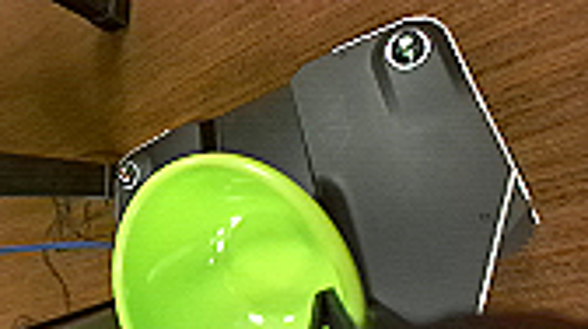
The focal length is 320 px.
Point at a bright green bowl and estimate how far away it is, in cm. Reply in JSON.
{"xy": [232, 250], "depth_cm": 16.9}
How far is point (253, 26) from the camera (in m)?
0.790
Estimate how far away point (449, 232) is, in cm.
36.3
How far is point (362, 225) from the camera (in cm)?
40.6
